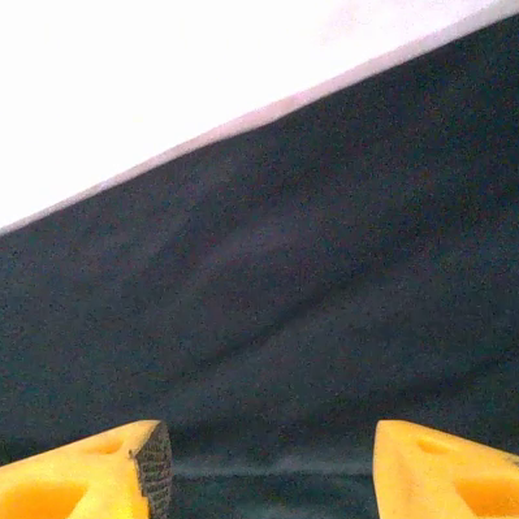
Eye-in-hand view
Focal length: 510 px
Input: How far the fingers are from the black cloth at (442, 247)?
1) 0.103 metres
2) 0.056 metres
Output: 1
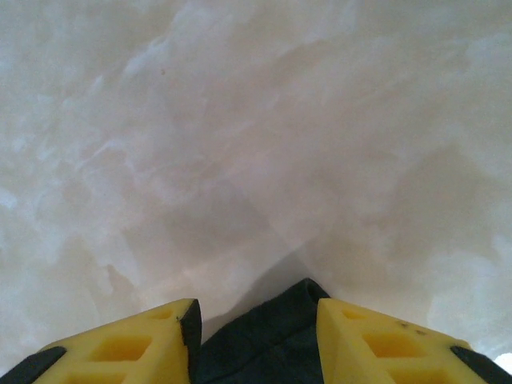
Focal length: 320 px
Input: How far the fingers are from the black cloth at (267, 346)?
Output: 0.018 metres
